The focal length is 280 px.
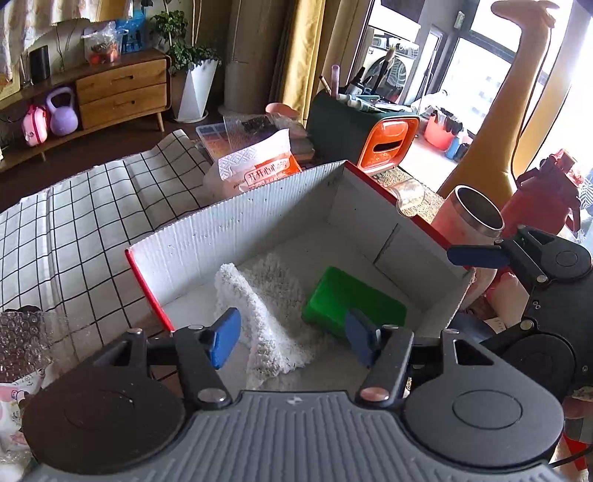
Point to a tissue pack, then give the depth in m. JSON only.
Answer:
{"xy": [256, 167], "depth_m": 0.346}

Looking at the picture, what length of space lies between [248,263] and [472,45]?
9.850 feet

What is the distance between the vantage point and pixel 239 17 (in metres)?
1.164

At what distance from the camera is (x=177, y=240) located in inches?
9.31

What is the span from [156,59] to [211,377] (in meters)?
1.583

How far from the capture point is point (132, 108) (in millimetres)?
1182

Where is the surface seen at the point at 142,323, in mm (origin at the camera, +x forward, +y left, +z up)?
(262, 164, -83)

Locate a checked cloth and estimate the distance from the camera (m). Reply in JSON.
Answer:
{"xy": [93, 208], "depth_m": 0.349}

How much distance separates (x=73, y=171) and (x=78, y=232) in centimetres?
119.7

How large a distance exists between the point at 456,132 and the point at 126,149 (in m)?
2.561

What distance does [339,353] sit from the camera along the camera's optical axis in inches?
10.97

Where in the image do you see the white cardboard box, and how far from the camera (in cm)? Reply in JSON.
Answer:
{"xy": [230, 234], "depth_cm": 28.5}

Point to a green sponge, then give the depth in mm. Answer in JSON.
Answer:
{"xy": [352, 300], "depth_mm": 289}

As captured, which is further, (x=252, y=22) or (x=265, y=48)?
(x=265, y=48)

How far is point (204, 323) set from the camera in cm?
27.8

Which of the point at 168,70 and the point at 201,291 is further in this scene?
the point at 168,70

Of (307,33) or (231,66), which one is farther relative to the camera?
(231,66)

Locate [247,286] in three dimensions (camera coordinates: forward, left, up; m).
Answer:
(0.259, 0.043, -0.038)

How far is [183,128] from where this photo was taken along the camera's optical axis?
1491 mm

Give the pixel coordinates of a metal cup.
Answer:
(474, 215)

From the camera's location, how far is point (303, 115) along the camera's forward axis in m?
1.566

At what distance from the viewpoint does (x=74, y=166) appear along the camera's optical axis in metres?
1.105

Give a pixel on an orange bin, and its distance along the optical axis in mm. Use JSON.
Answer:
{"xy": [386, 141], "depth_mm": 459}
